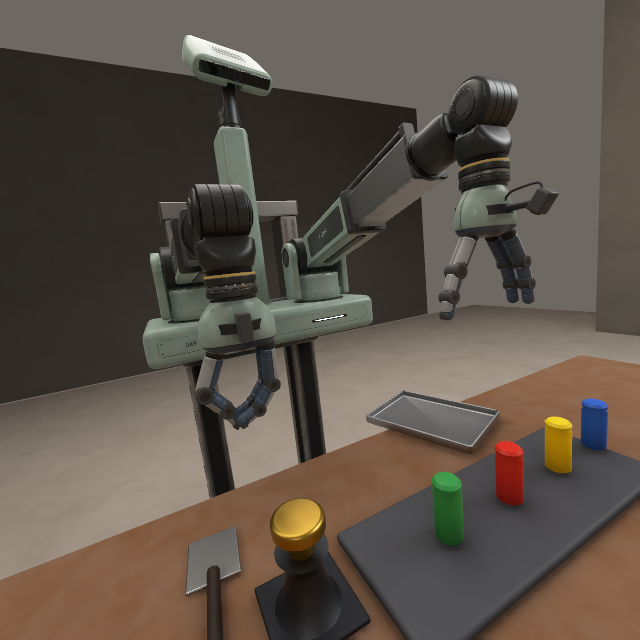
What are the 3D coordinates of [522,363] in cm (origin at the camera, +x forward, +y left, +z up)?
(299.6, -188.6, -40.5)

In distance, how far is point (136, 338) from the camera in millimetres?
4014

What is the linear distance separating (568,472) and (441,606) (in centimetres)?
23.4

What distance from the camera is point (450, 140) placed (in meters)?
0.43

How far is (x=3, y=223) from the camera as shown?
337.1cm

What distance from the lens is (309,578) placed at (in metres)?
0.25

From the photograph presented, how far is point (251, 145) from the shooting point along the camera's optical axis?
4.40 meters

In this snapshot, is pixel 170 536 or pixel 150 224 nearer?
pixel 170 536

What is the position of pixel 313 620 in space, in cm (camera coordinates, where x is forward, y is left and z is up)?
(24.5, 0.5, -22.9)

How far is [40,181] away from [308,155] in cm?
327.2

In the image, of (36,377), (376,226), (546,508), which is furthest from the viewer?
(36,377)

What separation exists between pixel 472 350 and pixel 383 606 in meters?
3.68

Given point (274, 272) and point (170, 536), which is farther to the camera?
point (274, 272)

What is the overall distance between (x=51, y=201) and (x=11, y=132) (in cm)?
71.8

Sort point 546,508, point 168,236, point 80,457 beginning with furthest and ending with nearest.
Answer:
point 80,457, point 168,236, point 546,508

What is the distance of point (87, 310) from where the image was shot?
376.3 centimetres

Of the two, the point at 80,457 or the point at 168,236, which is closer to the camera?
the point at 168,236

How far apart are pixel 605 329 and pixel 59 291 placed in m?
6.22

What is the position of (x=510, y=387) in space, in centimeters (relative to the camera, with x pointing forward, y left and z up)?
(64.4, -38.1, -13.5)

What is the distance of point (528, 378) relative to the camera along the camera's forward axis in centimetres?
67.8

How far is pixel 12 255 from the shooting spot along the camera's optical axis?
3427 mm

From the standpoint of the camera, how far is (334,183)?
5.01 m

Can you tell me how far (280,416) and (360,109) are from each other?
493.5 cm
